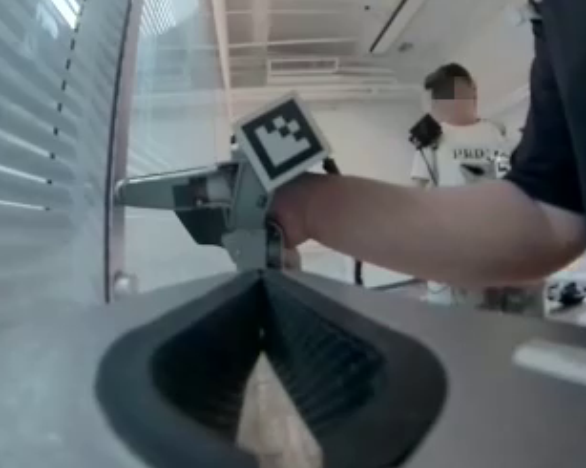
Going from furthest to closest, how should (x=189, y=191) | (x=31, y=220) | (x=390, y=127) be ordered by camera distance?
(x=390, y=127) > (x=189, y=191) > (x=31, y=220)

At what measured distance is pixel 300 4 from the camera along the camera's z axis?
2.49 metres

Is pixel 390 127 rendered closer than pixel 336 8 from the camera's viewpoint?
No

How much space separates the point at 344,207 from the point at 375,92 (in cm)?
394.2

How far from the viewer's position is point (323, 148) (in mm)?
231

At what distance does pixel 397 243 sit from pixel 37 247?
0.29 metres

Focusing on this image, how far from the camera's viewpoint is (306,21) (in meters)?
2.80

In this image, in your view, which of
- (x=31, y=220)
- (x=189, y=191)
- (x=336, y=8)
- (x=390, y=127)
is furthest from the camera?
(x=390, y=127)

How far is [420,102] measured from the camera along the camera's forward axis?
3.90m

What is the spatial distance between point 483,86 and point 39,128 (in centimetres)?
416.6

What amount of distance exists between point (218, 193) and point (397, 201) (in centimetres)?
15.8

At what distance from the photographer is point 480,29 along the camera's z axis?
274.3 centimetres

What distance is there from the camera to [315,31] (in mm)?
3015

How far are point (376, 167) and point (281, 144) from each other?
381.0 centimetres

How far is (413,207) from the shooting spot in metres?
0.26

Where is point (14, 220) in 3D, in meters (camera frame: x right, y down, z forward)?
(-0.177, 0.006, 0.140)

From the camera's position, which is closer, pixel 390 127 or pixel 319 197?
pixel 319 197

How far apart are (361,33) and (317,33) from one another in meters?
0.61

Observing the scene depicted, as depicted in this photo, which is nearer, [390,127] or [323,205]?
[323,205]

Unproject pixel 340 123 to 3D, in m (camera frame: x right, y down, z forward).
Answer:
(0.689, -1.466, 3.742)

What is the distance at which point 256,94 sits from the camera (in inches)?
133.21

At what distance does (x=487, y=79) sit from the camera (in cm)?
290.4

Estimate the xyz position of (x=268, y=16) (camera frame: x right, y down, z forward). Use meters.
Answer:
(-0.207, -2.412, 2.599)
